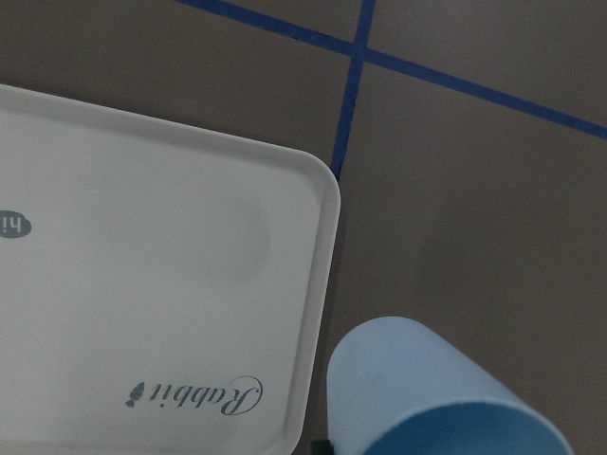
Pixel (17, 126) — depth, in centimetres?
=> roughly 26.6 centimetres
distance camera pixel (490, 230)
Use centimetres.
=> roughly 35.5 centimetres
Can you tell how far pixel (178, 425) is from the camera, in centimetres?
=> roughly 29.4 centimetres
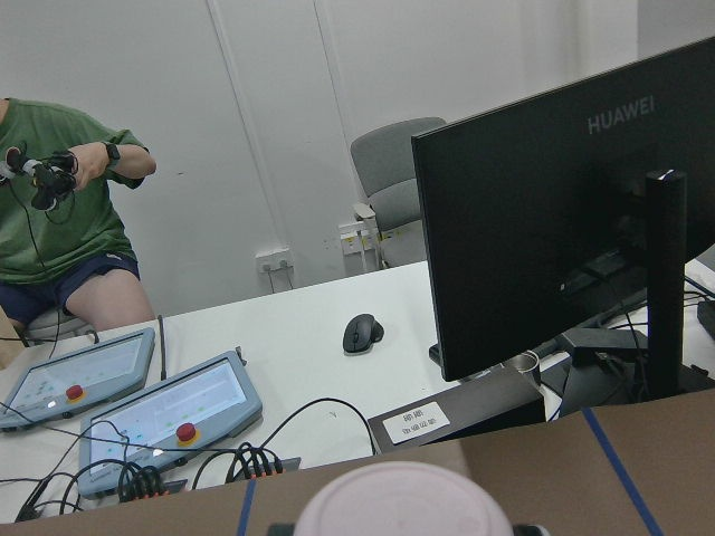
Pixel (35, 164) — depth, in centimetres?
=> roughly 113.5 centimetres
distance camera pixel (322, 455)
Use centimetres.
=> roughly 77.0 centimetres
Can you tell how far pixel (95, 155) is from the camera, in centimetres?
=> roughly 142.5 centimetres
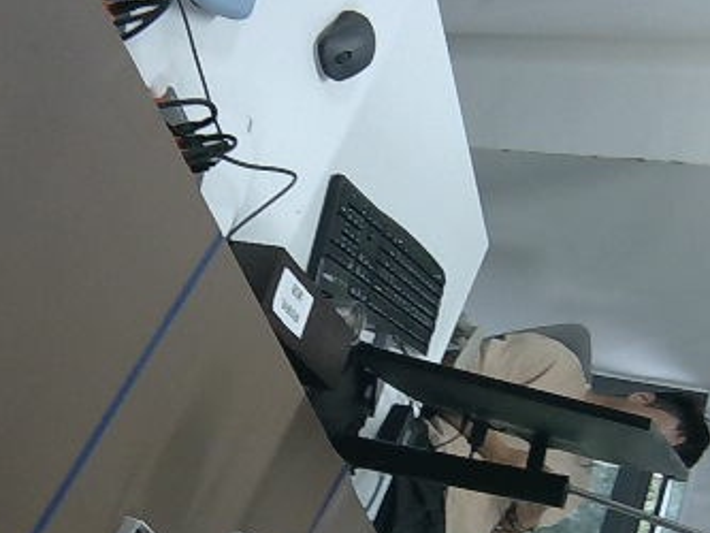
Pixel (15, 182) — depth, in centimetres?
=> roughly 63.9 centimetres
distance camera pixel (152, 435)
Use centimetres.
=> roughly 80.3 centimetres
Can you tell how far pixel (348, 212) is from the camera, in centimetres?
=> roughly 127.7 centimetres
